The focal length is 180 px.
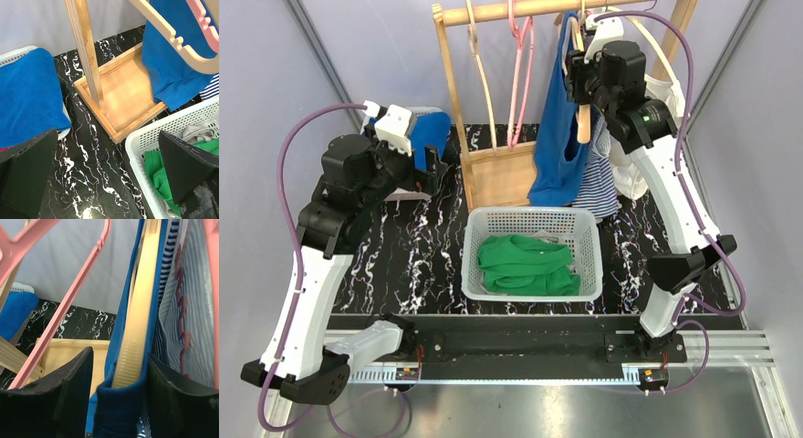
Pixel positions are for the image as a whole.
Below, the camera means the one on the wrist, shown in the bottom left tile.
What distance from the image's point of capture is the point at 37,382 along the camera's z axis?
0.274 feet

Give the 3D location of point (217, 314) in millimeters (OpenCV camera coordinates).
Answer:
(68, -9, 109)

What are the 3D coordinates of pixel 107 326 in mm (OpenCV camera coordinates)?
(-7, -6, 669)

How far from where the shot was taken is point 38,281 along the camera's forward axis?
64.5 centimetres

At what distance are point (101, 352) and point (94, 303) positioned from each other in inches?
7.43

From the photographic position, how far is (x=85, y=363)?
0.119m

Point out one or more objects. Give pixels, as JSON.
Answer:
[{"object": "pink hanger", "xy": [61, 308]}]

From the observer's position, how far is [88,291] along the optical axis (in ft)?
2.028

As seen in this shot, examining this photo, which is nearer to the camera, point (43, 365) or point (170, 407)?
point (170, 407)

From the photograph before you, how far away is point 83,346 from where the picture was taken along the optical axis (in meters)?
0.601

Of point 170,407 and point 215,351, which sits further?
point 215,351

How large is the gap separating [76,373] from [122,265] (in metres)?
0.423

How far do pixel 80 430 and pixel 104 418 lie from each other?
1.6cm

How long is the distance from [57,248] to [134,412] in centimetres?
49.0

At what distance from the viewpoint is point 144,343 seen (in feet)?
0.391

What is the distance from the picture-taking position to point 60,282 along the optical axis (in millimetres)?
614

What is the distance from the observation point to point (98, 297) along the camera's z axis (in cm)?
63.2

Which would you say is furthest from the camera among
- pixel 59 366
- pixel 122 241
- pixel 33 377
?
pixel 59 366
